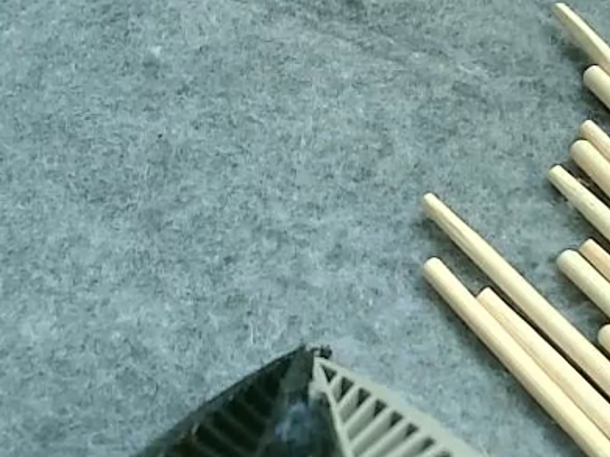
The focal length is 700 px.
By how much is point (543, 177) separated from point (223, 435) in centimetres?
11.0

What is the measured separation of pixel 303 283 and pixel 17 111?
9.8 cm

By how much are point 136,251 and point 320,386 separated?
78mm

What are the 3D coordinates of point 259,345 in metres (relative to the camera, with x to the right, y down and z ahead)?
(-0.011, 0.028, 0.166)

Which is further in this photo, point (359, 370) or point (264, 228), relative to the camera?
point (264, 228)

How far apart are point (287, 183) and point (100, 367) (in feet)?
0.212

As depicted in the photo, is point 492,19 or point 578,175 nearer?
point 578,175

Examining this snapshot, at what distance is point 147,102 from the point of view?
0.663 feet

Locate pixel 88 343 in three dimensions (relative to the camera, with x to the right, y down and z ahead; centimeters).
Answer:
(-5.2, 2.8, 17.2)

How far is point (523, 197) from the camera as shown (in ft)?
0.572

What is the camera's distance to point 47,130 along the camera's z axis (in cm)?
20.2

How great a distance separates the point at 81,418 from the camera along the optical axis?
0.164 metres

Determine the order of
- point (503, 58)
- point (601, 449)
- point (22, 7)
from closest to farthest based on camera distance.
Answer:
point (601, 449) → point (503, 58) → point (22, 7)

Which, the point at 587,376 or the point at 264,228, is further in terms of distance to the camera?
the point at 264,228

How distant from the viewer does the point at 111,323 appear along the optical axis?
174mm

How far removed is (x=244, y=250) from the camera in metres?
0.178

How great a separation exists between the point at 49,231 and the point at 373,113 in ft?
0.297

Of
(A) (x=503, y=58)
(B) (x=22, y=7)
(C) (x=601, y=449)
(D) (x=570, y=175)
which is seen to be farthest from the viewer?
(B) (x=22, y=7)

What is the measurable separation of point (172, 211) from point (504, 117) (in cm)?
9.0

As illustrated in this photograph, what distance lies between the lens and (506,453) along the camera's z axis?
0.149m

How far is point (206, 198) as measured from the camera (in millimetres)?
186

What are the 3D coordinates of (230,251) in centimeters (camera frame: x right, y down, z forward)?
(-1.9, 0.6, 17.8)

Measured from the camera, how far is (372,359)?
161 millimetres
